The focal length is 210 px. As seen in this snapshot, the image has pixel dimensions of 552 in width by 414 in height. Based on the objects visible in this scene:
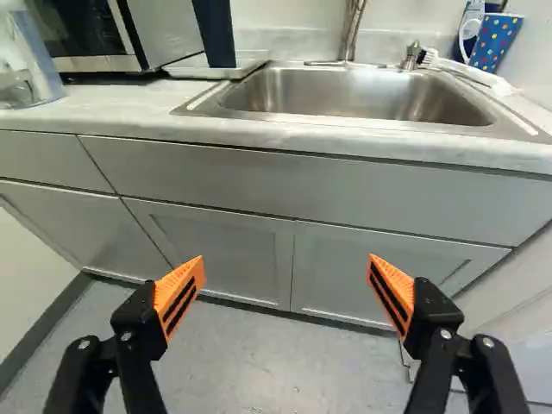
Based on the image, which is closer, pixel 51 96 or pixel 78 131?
pixel 78 131

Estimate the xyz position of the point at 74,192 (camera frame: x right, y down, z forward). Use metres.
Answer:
(-0.551, -0.060, 0.534)

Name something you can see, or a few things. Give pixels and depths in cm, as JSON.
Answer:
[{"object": "brush", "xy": [465, 72], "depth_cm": 54.8}, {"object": "flat white tray", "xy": [186, 72], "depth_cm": 52.0}, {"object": "spotted blue cup", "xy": [496, 42], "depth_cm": 49.8}]

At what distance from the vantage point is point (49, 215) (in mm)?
655

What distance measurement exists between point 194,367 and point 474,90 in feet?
3.964

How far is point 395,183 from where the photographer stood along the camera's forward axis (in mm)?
349

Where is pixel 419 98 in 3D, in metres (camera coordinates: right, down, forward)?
(0.411, -0.353, 0.617)

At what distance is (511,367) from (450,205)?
345 millimetres

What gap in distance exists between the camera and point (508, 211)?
34.7 cm

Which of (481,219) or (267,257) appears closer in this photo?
(481,219)

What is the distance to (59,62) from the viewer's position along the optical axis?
481 mm

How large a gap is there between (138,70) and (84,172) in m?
0.273

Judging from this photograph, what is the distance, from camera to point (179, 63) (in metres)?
0.563

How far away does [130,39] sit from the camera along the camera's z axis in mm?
437

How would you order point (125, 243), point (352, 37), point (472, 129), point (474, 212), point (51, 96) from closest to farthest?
point (472, 129)
point (474, 212)
point (51, 96)
point (352, 37)
point (125, 243)

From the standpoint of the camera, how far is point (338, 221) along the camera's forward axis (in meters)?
0.438

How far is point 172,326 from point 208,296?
935 mm

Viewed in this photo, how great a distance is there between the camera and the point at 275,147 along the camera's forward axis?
33.9cm
